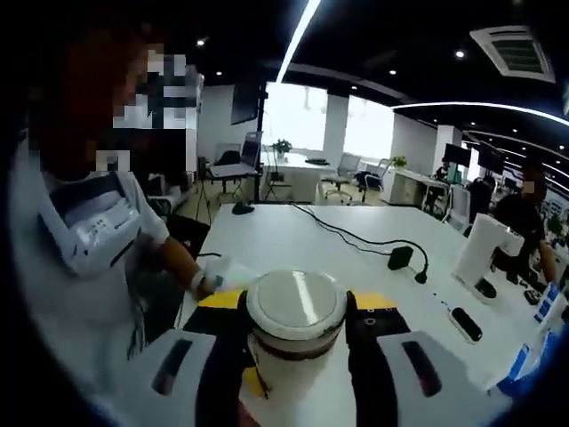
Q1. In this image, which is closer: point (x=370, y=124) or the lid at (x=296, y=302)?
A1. Comparing how far point (x=370, y=124) and the lid at (x=296, y=302) are from the camera, the nearer is the lid at (x=296, y=302).

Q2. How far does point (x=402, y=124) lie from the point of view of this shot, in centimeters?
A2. The depth of point (x=402, y=124) is 473.2cm.

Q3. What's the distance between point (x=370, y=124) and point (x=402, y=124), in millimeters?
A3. From point (x=370, y=124) to point (x=402, y=124) it is 1104mm.

